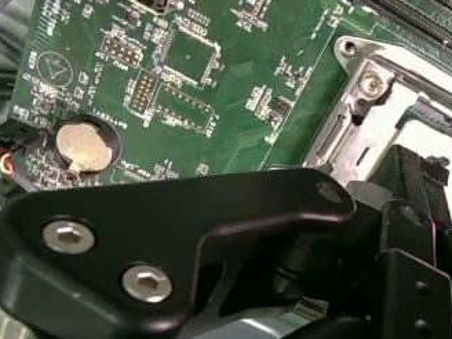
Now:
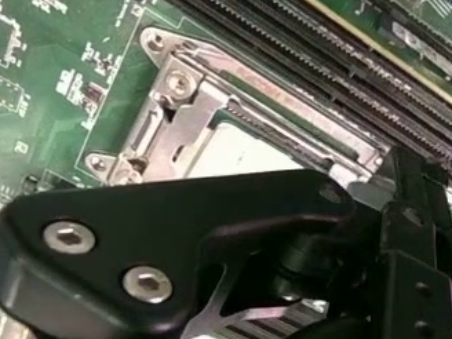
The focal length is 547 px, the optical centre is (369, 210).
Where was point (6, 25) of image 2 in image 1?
[208, 48]
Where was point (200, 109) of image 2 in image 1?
[390, 109]
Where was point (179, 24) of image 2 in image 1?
[371, 30]
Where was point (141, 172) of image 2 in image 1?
hidden
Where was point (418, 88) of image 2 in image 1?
out of view
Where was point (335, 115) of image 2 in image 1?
out of view
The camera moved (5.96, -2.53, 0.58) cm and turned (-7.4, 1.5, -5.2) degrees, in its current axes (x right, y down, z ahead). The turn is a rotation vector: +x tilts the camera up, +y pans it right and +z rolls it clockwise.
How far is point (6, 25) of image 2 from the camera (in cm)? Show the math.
Same point in image 1: (208, 48)
Lens distortion: too large to triangulate
Depth by eye ≈ 16.7 cm
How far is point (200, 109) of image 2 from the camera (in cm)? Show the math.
Same point in image 1: (390, 109)
Lens distortion: small
Without the rotation = (390, 109) rotated by (7.4, -1.5, 5.2) degrees = (389, 36)
Parallax in x = 389 - 200 = 189 px
Pixels from centre = 389 - 369 = 20 px
Depth = (focal length × move right - pixels from centre × move ahead) / parallax = (547 × 5.96 - 20 × 0.58) / 189 = (3260.12 - 11.6) / 189 = 3248.52 / 189 = 17.2 cm
